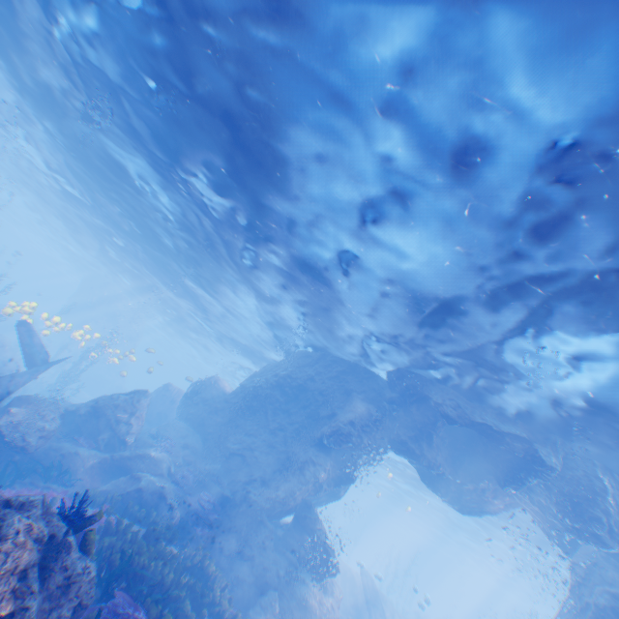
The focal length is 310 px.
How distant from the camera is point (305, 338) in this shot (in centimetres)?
1944

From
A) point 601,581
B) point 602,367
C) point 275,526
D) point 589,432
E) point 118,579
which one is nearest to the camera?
point 118,579

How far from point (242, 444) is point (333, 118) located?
54.8 ft

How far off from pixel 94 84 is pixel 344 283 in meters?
12.4

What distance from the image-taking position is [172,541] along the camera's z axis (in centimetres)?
1112

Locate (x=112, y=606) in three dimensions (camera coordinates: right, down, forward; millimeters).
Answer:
(-3773, 5702, 5934)

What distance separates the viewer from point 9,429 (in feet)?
36.7

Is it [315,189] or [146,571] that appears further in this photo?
[315,189]

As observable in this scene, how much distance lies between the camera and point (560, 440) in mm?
12391

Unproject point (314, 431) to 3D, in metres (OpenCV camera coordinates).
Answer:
(0.29, 6.78, 17.16)

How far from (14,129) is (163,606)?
27503mm

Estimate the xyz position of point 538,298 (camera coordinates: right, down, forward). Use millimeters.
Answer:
(6086, -296, 8234)

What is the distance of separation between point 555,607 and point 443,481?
4967 centimetres

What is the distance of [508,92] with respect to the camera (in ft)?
18.0

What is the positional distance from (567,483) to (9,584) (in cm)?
1625

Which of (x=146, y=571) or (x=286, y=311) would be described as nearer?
(x=146, y=571)

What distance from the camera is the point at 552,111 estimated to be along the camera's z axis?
5355 mm

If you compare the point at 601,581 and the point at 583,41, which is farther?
the point at 601,581

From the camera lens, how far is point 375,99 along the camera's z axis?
22.2 ft

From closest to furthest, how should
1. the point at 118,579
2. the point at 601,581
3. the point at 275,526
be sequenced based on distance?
the point at 118,579 < the point at 601,581 < the point at 275,526

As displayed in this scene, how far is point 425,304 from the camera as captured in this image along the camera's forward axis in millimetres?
10883

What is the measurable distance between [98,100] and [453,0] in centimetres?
1368

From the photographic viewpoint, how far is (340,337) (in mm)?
16531
